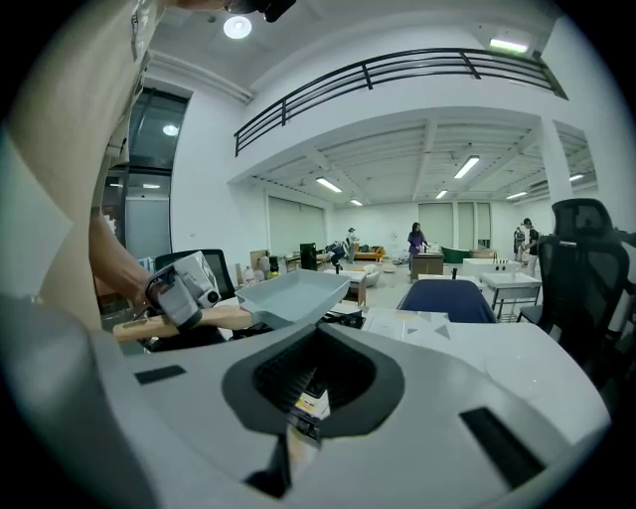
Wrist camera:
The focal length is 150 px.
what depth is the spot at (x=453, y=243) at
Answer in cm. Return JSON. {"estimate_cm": 417.5}
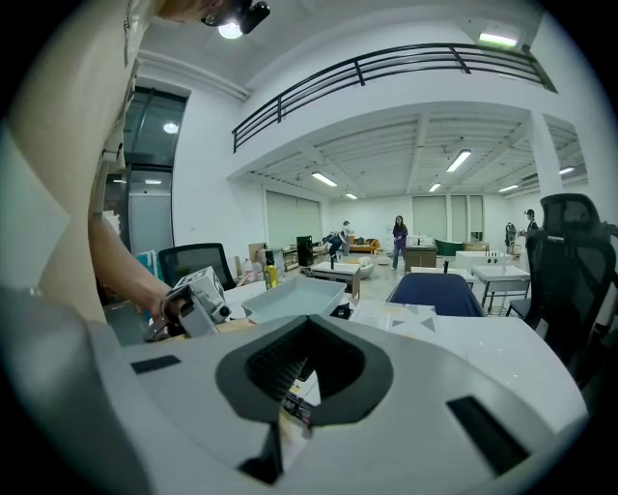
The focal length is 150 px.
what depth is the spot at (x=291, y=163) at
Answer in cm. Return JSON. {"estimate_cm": 315.7}
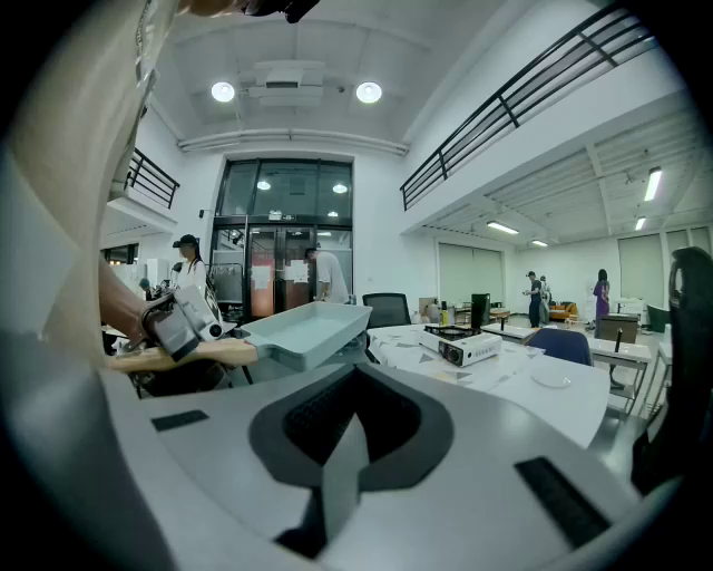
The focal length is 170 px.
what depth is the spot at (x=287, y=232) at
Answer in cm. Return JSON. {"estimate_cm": 370.0}
